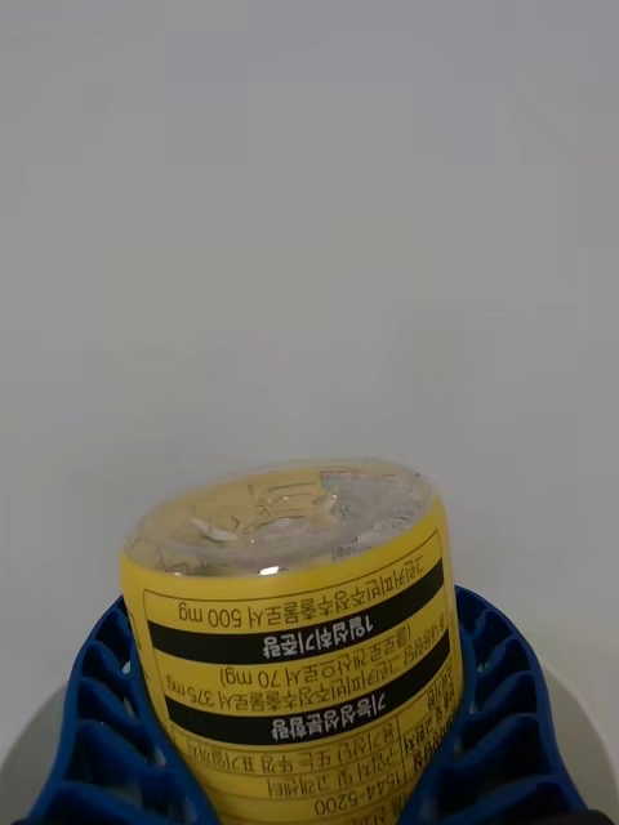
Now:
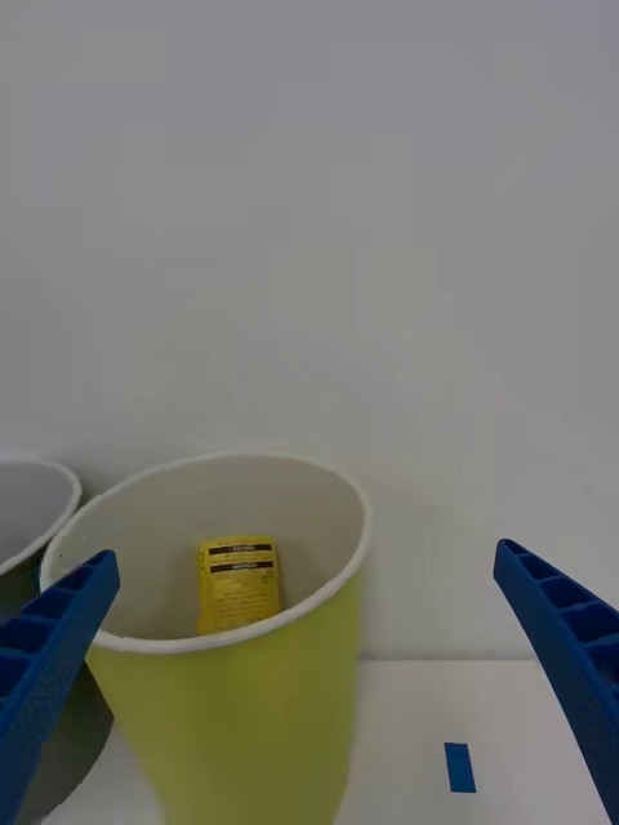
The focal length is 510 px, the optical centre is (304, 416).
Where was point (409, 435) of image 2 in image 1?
out of view
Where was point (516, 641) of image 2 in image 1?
out of view
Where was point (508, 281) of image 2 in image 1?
out of view
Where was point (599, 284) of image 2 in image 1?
out of view
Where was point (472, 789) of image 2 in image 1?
out of view
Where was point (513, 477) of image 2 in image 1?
out of view
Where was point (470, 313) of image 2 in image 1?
out of view
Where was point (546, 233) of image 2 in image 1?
out of view
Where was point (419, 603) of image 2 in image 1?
out of view
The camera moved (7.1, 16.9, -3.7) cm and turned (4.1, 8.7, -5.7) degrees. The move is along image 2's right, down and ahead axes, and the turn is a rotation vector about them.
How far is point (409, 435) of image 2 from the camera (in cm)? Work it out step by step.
Same point in image 1: out of view, so can't triangulate
Estimated depth ≈ 41.0 cm
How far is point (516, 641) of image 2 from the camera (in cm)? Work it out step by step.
Same point in image 1: out of view, so can't triangulate
Estimated depth ≈ 48.2 cm
